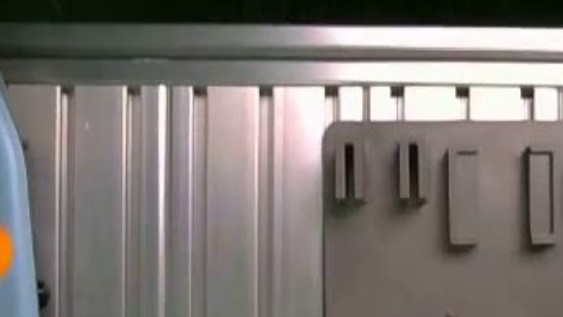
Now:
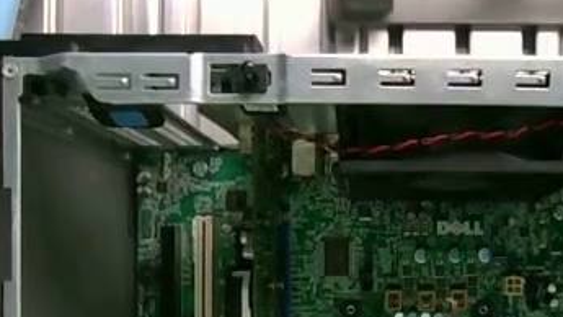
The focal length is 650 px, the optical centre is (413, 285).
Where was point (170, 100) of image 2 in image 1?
out of view
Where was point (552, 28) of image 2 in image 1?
out of view
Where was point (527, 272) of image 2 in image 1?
out of view
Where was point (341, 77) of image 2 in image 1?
out of view
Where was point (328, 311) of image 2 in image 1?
out of view
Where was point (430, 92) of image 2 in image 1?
out of view
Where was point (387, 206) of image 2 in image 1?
out of view
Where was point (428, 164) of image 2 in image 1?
out of view
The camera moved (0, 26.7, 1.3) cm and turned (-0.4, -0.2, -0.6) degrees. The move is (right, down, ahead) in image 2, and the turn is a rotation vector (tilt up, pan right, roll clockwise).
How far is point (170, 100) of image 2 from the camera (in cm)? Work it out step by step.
Match in image 1: out of view, so can't triangulate
Depth: about 20.6 cm
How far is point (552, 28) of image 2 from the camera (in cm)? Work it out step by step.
Match in image 1: out of view, so can't triangulate
Depth: about 38.1 cm
